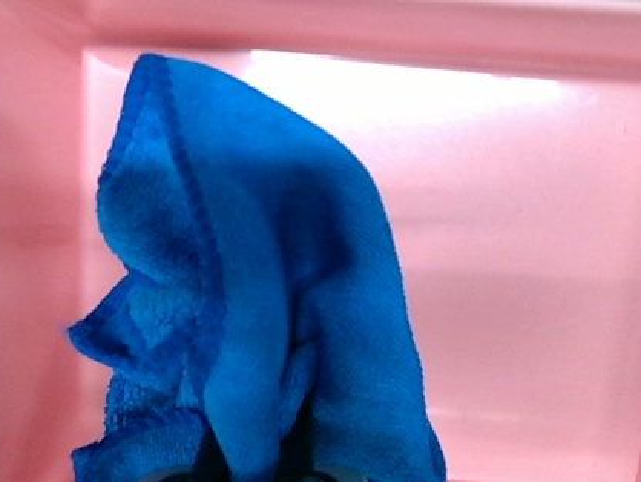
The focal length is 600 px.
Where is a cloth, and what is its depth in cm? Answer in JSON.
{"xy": [256, 306], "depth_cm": 14.9}
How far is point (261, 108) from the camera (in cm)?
16.5
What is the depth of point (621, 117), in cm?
28.3
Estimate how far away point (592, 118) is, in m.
0.284
